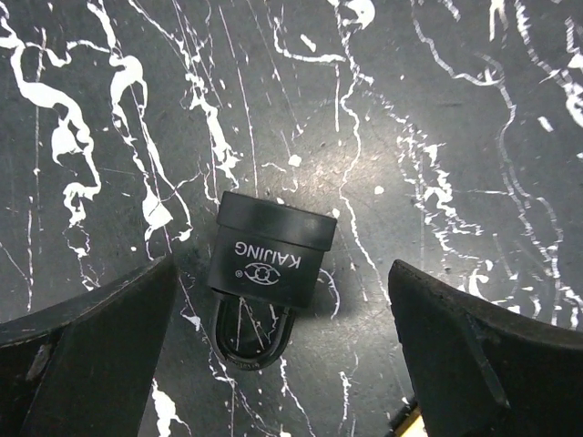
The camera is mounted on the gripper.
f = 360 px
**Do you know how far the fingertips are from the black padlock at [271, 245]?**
Estimated at 0.8 inches.

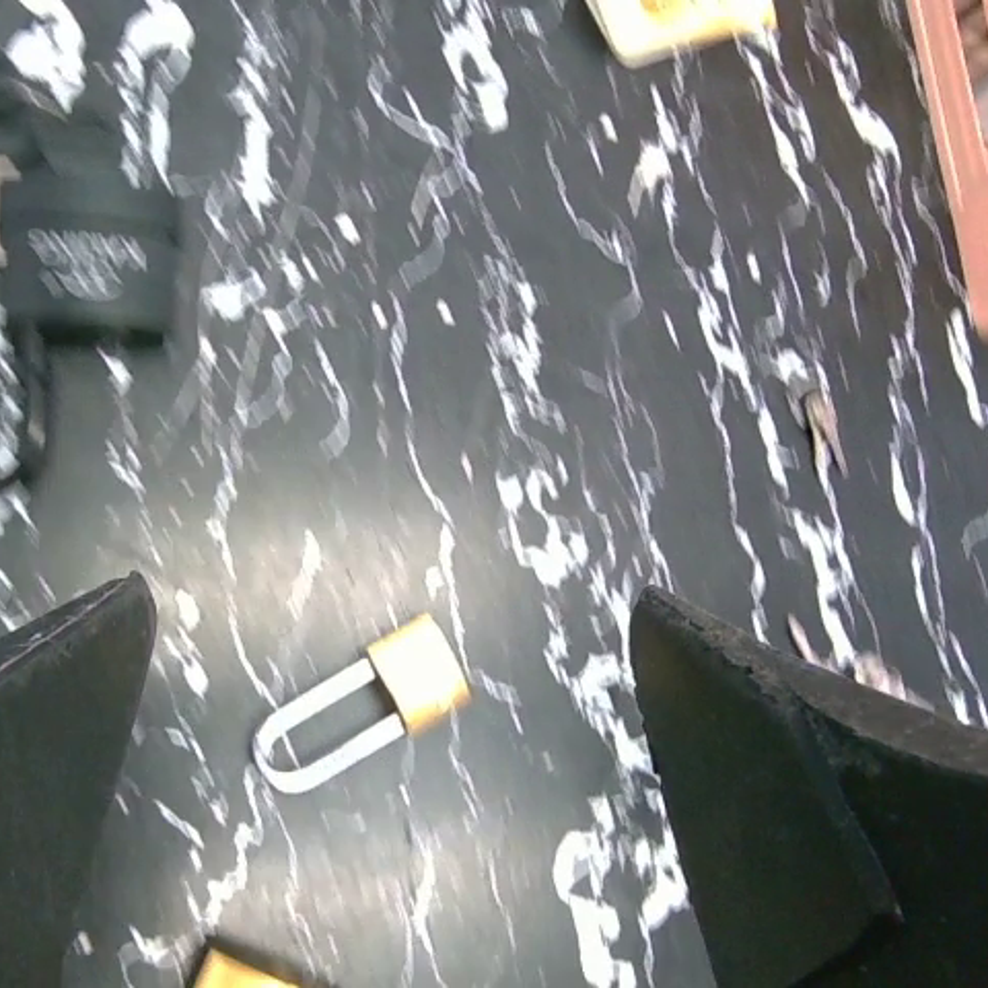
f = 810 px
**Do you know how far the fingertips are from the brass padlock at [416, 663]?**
Estimated at 4.9 inches.

